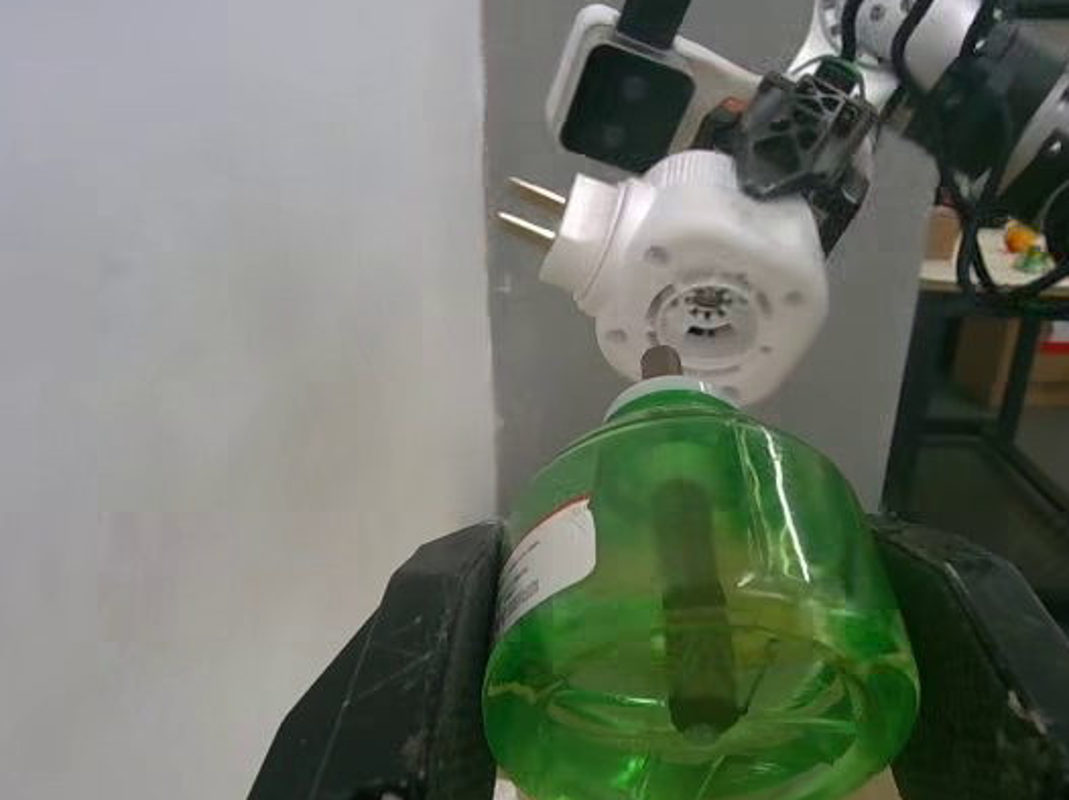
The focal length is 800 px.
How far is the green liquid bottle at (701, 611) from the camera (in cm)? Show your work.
Actual span ~ 3.8 cm
Edge pixels: (502, 581), (906, 642)
Span in the image = sqrt((906 - 502)**2 + (642 - 581)**2) = 409 px
Depth = focal length * actual span / span in the image = 800 * 3.8 / 409 = 7.4 cm
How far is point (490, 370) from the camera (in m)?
0.704
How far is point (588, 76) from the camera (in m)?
0.255
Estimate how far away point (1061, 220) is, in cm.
31.3
